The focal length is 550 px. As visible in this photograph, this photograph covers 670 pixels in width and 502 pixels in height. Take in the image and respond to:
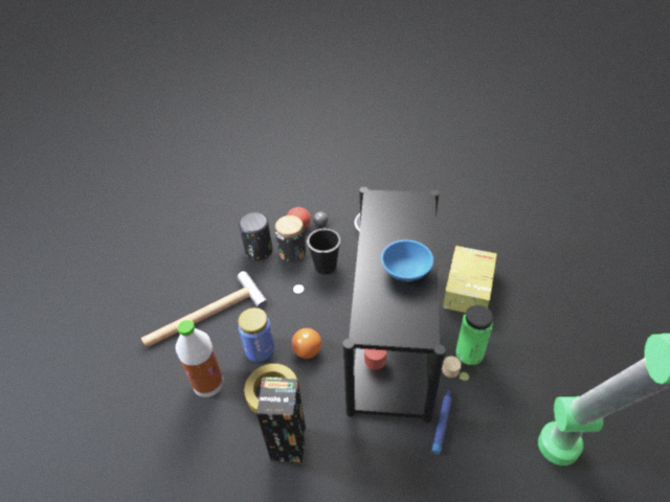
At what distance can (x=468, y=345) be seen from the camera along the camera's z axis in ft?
3.814

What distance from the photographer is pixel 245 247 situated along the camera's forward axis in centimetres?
142.6

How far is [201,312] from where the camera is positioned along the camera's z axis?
131.0 centimetres

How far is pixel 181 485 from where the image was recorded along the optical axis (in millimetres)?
1058

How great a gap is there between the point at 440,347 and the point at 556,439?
314mm

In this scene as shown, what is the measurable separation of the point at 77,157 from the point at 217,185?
504 mm

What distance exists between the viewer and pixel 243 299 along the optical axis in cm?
135.3

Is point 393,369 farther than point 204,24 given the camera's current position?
No

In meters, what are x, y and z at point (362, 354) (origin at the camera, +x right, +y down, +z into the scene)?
(0.061, 0.229, 1.226)

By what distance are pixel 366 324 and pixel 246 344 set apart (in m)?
0.332

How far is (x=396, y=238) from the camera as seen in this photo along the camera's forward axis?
3.703 ft

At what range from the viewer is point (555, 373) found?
1192 millimetres

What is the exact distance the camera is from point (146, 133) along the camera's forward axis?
1.870m

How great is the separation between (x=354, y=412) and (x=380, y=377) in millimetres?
99

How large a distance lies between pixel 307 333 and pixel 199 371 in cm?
24.4

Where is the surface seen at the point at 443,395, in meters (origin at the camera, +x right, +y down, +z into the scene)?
(0.228, 0.306, 1.166)

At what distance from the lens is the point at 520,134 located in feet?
5.863

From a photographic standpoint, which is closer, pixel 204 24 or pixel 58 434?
pixel 58 434

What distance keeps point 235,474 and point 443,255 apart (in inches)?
28.88

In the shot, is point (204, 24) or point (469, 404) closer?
point (469, 404)

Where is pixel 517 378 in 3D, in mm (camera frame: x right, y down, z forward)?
(392, 273, 1188)

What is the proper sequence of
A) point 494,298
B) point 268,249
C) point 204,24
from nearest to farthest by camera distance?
1. point 494,298
2. point 268,249
3. point 204,24

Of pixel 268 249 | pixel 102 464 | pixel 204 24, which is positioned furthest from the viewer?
pixel 204 24
